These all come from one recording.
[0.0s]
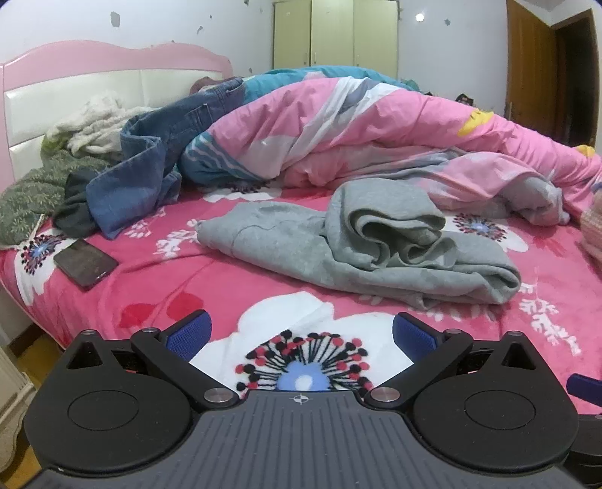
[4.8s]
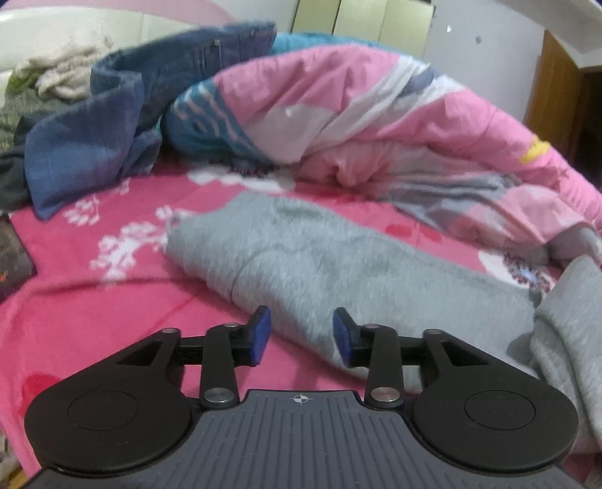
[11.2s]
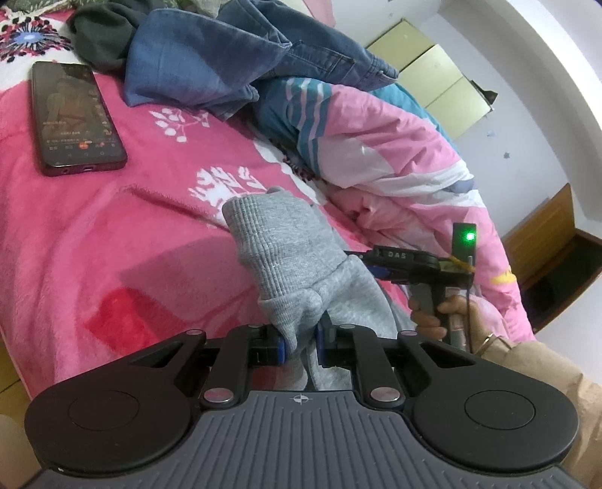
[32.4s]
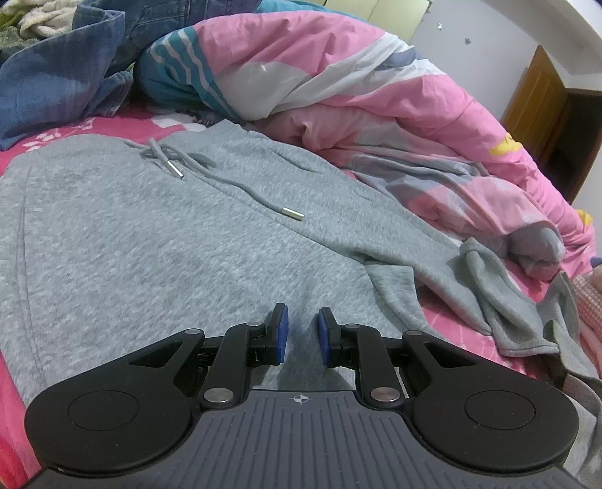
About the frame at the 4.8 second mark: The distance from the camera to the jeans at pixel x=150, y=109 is 0.348 m.
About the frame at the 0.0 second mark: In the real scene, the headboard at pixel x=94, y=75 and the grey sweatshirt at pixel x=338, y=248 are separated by 1.081 m, point to point.
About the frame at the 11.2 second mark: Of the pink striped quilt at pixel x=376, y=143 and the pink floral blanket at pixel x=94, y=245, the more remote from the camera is the pink striped quilt.
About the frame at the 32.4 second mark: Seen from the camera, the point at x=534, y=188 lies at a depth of 0.499 m.
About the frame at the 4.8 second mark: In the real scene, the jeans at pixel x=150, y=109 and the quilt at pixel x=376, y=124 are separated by 0.354 m, point to point.
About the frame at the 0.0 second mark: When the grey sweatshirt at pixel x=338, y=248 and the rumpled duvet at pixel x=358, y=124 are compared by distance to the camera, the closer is the grey sweatshirt.
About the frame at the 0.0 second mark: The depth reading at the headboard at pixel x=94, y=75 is 0.676 m.
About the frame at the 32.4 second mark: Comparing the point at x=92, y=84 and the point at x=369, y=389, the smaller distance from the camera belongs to the point at x=369, y=389.
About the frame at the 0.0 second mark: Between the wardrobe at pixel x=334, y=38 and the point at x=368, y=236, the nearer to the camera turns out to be the point at x=368, y=236.
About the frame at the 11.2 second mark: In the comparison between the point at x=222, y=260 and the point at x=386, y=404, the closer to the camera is the point at x=386, y=404.
